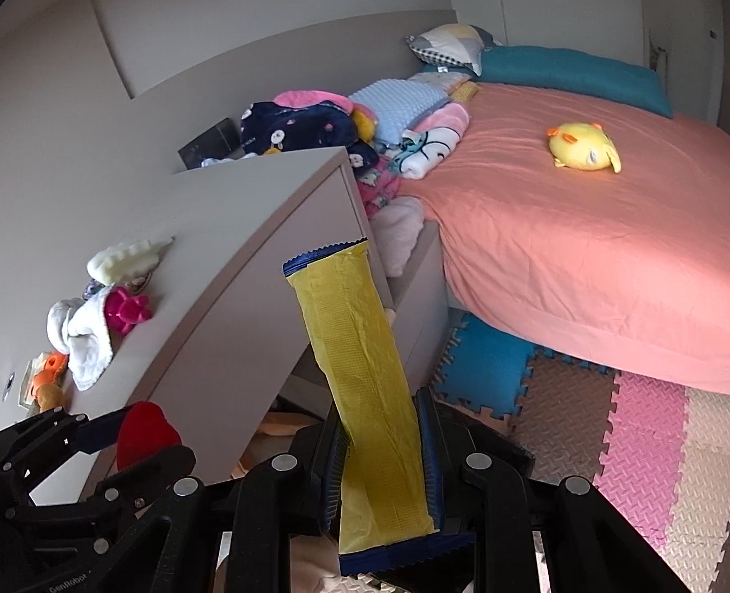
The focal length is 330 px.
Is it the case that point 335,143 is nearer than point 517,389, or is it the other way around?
point 335,143

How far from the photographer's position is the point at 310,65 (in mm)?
902

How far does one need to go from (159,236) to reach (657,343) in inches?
42.71

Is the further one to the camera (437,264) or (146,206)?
(437,264)

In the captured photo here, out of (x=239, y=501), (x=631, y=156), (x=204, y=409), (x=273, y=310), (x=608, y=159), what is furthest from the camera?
(x=631, y=156)

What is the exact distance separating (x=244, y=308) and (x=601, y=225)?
2.328 feet

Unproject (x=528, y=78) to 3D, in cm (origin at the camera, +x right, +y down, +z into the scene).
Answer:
(82.5, -116.2, 128.5)

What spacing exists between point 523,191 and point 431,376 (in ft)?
1.95

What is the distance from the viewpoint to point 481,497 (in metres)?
0.07

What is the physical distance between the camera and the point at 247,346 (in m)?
0.33

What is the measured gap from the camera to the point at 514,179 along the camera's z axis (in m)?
0.74

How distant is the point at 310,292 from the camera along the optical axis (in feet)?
0.46

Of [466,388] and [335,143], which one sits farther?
[466,388]

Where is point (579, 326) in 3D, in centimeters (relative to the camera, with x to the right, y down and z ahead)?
(56.0, 7.2, 72.7)

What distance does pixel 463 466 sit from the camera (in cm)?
7.3

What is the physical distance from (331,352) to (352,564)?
2.92 inches

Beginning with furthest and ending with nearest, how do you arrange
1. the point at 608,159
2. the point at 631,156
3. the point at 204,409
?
1. the point at 631,156
2. the point at 608,159
3. the point at 204,409

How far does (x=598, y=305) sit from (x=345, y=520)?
806 mm

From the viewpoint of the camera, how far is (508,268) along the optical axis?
73.9cm

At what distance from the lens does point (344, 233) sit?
0.44 metres

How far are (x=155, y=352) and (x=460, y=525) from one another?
0.26 metres

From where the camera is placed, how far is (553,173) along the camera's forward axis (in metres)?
0.73

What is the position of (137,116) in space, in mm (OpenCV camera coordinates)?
(-500, -402, 512)
